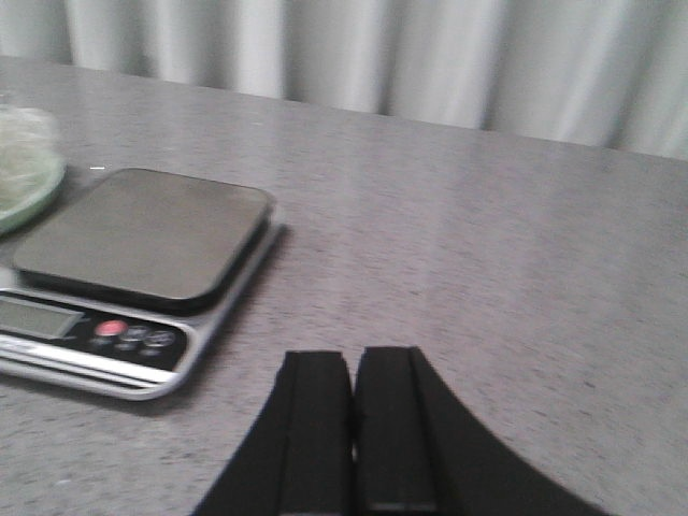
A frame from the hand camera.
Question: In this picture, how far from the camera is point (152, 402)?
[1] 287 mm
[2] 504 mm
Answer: [1]

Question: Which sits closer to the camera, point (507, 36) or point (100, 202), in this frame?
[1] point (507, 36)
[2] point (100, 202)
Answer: [2]

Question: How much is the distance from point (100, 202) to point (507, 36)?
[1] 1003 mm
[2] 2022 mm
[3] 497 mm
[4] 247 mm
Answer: [3]

